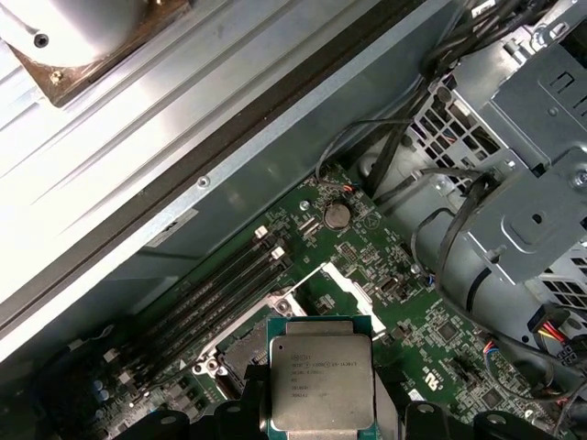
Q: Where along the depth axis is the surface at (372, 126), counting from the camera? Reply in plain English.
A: The surface at (372, 126) is at a depth of 30.3 centimetres.
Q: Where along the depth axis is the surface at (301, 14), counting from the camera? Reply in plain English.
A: The surface at (301, 14) is at a depth of 32.5 centimetres.
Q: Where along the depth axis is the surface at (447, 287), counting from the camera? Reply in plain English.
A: The surface at (447, 287) is at a depth of 29.1 centimetres.
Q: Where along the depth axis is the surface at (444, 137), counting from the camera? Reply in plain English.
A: The surface at (444, 137) is at a depth of 26.3 centimetres.
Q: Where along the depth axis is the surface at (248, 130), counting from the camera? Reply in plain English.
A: The surface at (248, 130) is at a depth of 15.0 centimetres.
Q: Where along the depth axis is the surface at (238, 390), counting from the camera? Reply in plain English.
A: The surface at (238, 390) is at a depth of 27.8 centimetres.
